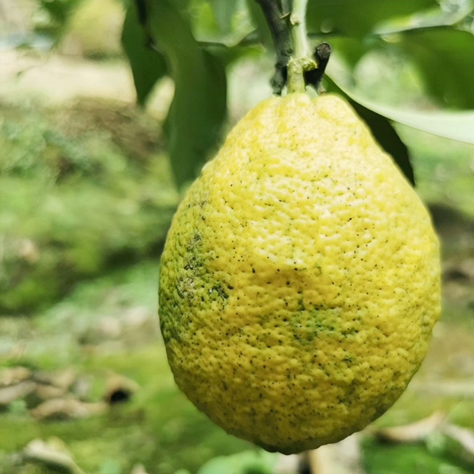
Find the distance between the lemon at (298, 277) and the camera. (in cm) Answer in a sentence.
In this image, the depth of the lemon at (298, 277) is roughly 21.3 centimeters.
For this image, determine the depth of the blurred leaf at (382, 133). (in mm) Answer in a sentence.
Along the camera's viewing axis, the blurred leaf at (382, 133) is 281 millimeters out.
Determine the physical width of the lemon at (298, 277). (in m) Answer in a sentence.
The width across the lemon at (298, 277) works out to 0.093 meters.
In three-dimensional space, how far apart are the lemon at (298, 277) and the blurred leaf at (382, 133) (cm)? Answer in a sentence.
The Euclidean distance from the lemon at (298, 277) to the blurred leaf at (382, 133) measures 8.9 centimeters.
